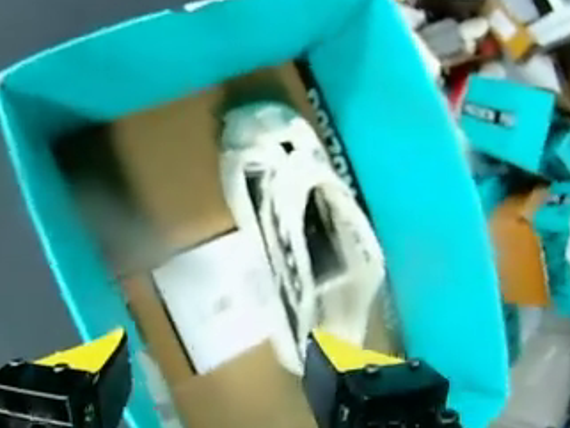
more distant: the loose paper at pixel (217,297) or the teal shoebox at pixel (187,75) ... the loose paper
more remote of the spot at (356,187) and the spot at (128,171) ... the spot at (356,187)
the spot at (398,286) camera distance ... 37.6 centimetres
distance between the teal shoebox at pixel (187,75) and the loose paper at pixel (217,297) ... 20.1 centimetres
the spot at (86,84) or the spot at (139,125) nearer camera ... the spot at (86,84)
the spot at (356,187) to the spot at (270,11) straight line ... 19.6 centimetres
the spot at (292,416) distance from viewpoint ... 36.2 centimetres
